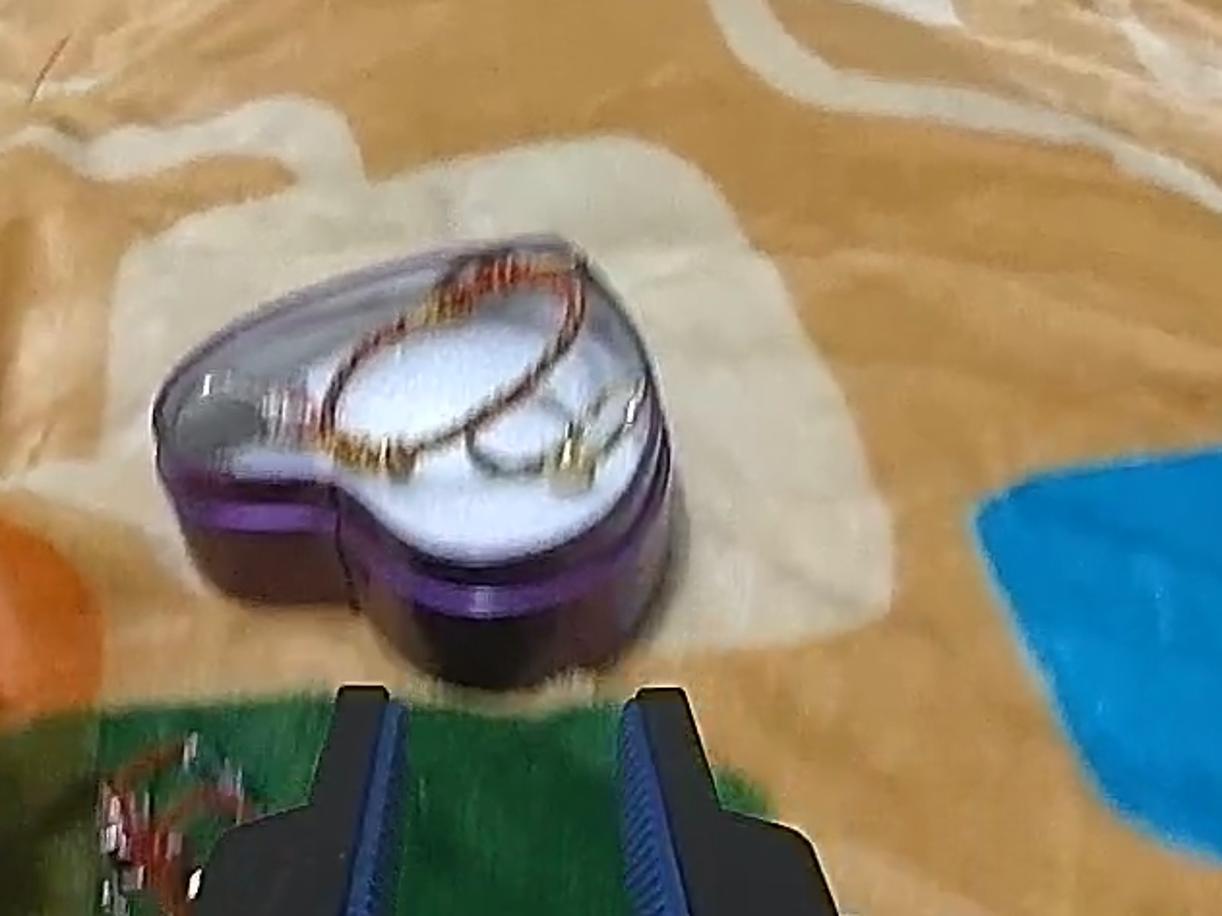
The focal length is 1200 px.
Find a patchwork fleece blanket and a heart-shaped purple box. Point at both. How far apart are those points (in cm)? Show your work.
Patchwork fleece blanket: pixel (1137, 618), depth ≈ 20.2 cm
Heart-shaped purple box: pixel (492, 574), depth ≈ 19.3 cm
Difference across the image ≈ 12.3 cm
Depth difference = 20.2 − 19.3 = 0.9 cm
Distance = √(difference across the image² + depth difference²) = √(12.3² + 0.9²) = 12.3 cm
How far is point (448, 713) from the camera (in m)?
0.207
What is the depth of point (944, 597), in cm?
21.4
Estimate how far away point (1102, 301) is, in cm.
26.4
